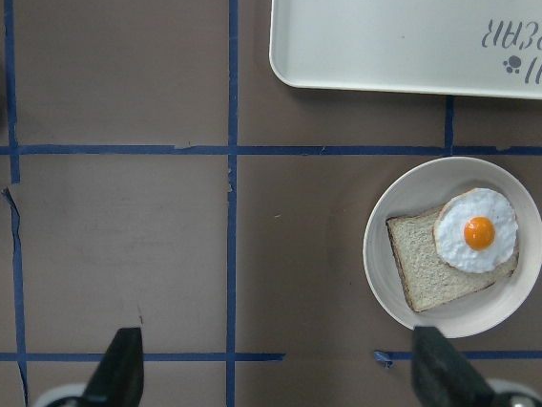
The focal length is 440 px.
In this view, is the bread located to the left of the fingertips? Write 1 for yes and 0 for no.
0
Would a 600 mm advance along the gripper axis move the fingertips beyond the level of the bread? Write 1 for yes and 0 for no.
1
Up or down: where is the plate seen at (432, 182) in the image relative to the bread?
up
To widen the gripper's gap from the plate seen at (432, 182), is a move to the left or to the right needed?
left
